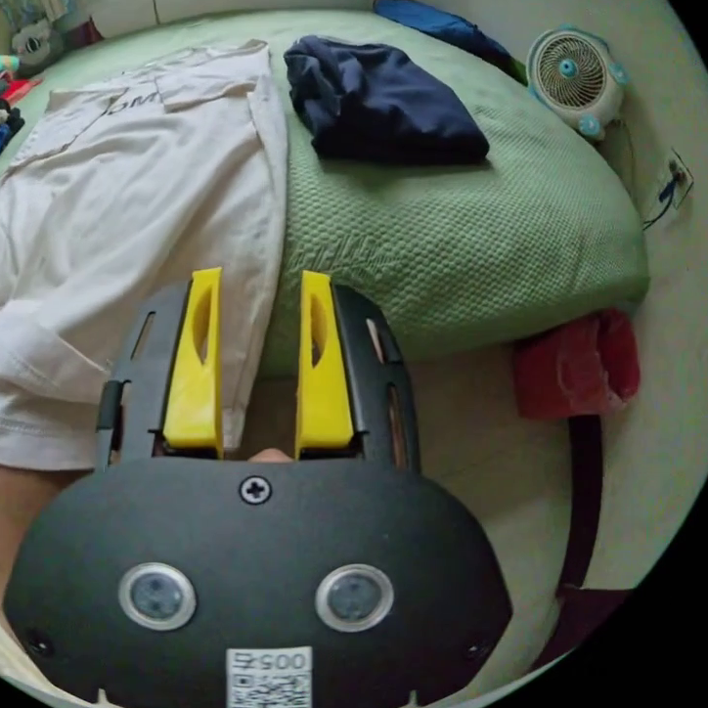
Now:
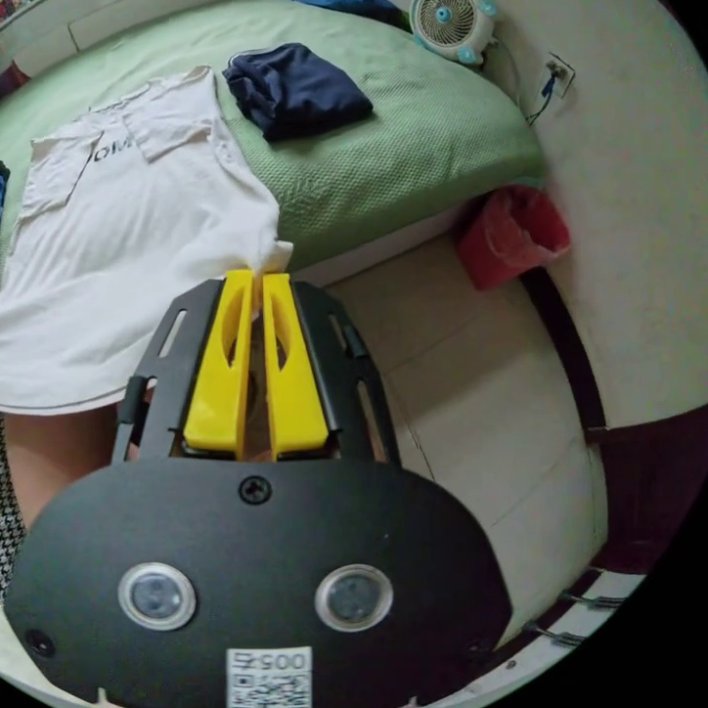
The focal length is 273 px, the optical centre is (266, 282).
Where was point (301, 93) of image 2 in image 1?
[389, 98]
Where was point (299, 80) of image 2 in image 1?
[389, 84]
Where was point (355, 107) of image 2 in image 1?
[466, 140]
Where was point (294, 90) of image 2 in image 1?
[379, 92]
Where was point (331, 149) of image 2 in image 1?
[420, 196]
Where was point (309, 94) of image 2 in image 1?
[400, 102]
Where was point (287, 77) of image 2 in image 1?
[373, 76]
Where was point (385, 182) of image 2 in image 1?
[491, 278]
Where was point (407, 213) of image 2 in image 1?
[501, 334]
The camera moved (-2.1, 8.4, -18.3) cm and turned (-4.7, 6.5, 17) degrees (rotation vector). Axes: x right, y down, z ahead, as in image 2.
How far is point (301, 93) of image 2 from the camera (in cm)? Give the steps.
Match in image 1: (389, 98)
Lens distortion: too large to triangulate
Estimated depth ≈ 43.2 cm
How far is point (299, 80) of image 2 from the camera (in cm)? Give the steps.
Match in image 1: (389, 84)
Lens distortion: too large to triangulate
Estimated depth ≈ 45.4 cm
